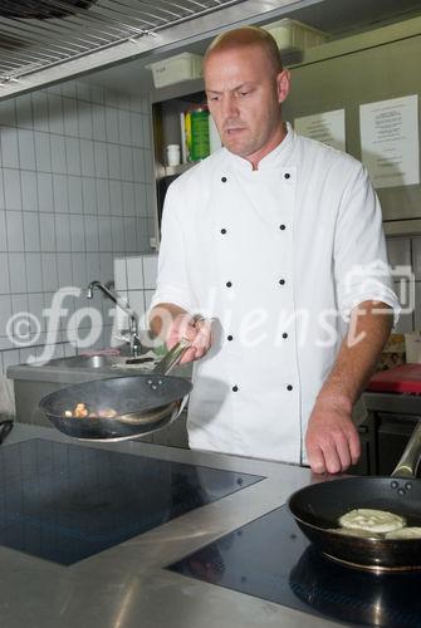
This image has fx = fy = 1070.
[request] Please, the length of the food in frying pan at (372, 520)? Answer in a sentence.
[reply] At its longest, the food in frying pan at (372, 520) measures roughly 0.4 feet.
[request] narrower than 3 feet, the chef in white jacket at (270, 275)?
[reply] yep
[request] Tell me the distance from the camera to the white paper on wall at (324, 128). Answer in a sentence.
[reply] The white paper on wall at (324, 128) has a depth from the camera of 11.8 feet.
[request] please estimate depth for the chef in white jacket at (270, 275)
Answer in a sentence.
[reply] In this image, the depth of the chef in white jacket at (270, 275) is roughly 8.5 feet.
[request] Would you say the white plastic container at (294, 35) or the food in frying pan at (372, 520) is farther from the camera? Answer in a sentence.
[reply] Given the white plastic container at (294, 35) and the food in frying pan at (372, 520), the farther one from the lens is the white plastic container.
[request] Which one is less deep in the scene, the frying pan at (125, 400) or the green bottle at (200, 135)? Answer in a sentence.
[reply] For the frying pan at (125, 400) versus the green bottle at (200, 135), closer to the camera is the frying pan.
